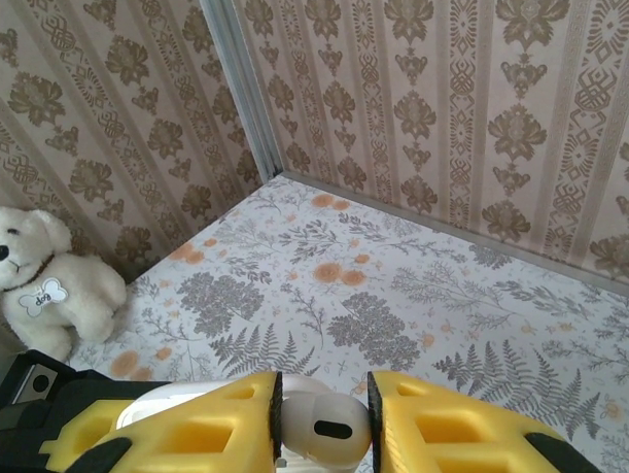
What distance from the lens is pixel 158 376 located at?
0.520 meters

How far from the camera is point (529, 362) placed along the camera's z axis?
1.394ft

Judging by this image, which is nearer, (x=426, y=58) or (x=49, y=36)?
(x=426, y=58)

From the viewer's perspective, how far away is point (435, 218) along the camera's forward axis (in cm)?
65.2

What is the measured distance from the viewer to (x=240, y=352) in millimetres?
518

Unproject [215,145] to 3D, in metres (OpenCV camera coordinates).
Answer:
(-0.192, -0.176, 0.786)

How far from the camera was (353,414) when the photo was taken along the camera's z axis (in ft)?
0.290

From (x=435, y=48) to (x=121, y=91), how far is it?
474 mm

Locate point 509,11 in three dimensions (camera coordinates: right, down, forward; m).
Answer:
(0.199, -0.230, 0.405)

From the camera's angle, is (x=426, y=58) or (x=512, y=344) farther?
(x=426, y=58)

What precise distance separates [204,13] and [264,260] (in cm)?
43.1

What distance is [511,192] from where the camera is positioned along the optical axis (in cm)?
52.7

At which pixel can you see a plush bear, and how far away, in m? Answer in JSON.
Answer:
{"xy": [50, 290], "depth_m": 0.539}

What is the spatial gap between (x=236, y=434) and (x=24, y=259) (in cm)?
56.1

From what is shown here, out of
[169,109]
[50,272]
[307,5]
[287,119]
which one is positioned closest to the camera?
[50,272]

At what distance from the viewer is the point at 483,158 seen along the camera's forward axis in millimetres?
528

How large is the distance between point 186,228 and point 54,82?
1.079 feet

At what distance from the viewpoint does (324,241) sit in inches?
25.37
